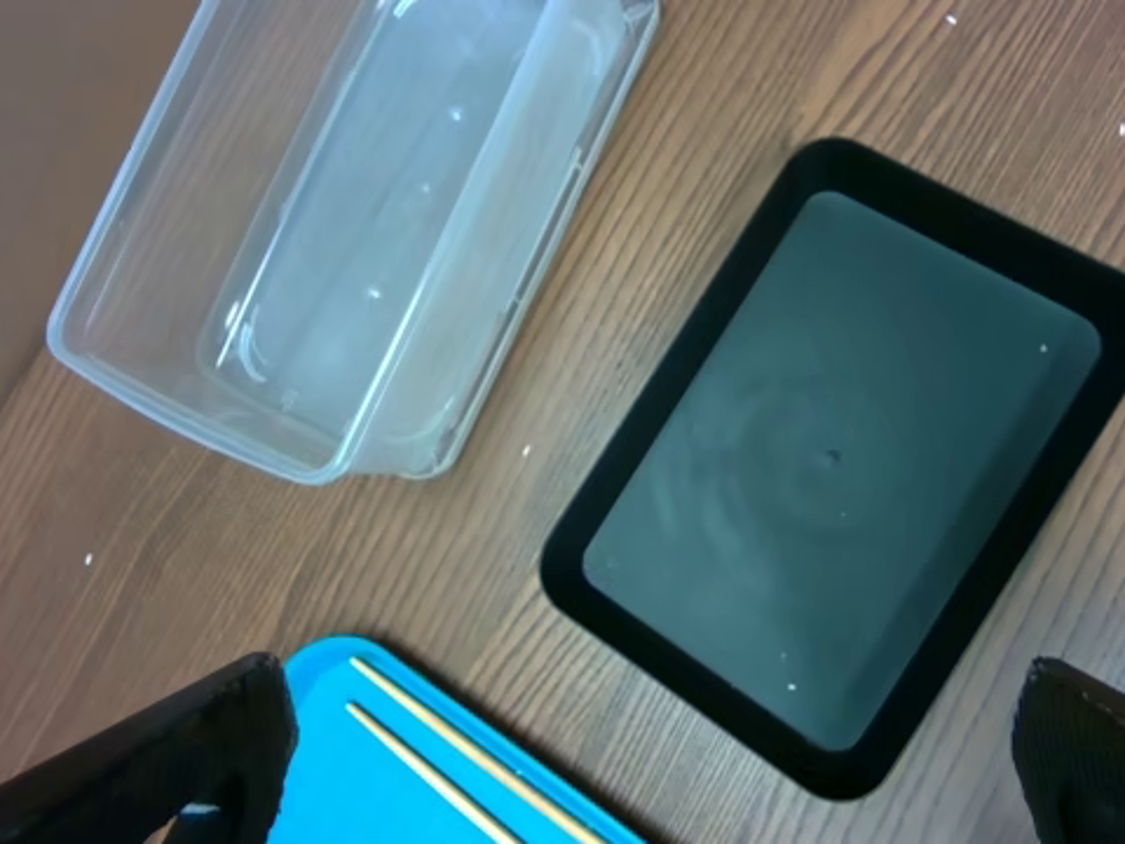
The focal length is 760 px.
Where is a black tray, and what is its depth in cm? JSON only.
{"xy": [908, 385], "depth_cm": 38.4}
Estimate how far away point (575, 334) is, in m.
0.427
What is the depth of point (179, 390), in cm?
40.1
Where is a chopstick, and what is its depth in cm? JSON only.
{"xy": [493, 765], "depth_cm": 39.4}
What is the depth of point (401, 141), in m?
0.463
